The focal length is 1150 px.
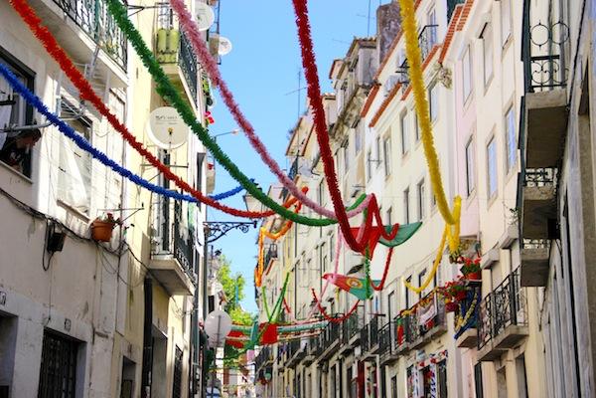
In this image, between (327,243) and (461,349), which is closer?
(461,349)

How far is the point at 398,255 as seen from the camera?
119 feet

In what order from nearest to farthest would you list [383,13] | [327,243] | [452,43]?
[452,43]
[383,13]
[327,243]

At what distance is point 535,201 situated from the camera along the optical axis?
45.3 feet

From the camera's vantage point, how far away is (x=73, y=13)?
49.3ft

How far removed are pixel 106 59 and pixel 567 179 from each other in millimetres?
7067

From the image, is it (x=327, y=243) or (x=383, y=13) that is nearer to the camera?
(x=383, y=13)

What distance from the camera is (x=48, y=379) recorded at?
14773 mm

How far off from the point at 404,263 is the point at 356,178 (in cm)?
934

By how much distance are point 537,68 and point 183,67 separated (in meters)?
7.64

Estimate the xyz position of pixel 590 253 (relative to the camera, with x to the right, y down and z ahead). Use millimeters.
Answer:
(2592, 480, 10219)

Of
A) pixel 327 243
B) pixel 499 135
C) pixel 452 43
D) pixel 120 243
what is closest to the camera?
pixel 120 243

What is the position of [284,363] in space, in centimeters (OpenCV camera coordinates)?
(-74, 903, 6331)

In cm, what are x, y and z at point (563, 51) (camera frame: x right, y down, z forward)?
(291, -162, 1264)

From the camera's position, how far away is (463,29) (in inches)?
1112

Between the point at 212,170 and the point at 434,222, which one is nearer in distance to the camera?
the point at 434,222

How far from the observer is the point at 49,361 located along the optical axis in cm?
1480

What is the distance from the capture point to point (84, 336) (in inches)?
625

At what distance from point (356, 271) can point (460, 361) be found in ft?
33.1

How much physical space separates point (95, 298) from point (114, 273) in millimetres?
953

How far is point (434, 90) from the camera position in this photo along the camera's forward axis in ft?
105

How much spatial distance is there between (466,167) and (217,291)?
115 feet

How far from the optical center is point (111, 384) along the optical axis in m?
17.2
